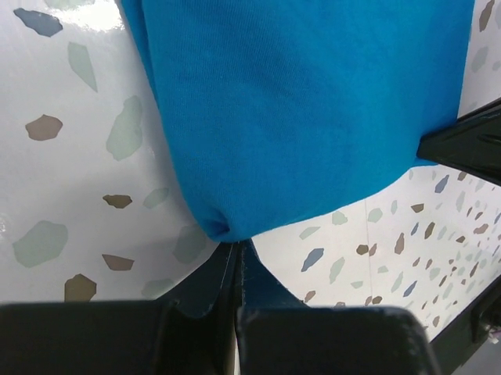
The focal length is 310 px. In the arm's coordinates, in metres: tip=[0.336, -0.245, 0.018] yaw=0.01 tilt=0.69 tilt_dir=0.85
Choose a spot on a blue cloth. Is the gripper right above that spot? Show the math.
Blue cloth: pixel (298, 105)
Where the gripper would land: (232, 234)
Gap right in the image: about 0.019 m
Gap up in the image: about 0.065 m
Image right, in the arm's axes = (cos(yaw), sin(yaw)) = (cos(0.01), sin(0.01)) = (1.000, 0.010)
Image up, in the arm's axes = (-sin(yaw), cos(yaw)) = (-0.010, 1.000)
Move = gap right * image right + gap up * image up = 0.019 * (1.000, 0.010) + 0.065 * (-0.010, 1.000) = (0.018, 0.065) m
New position = tip + move = (0.336, -0.245) + (0.018, 0.065) = (0.354, -0.180) m
Distance to move = sqrt(0.018^2 + 0.065^2) = 0.067 m
Lined up (within 0.02 m)? 0.067 >= 0.02, so no
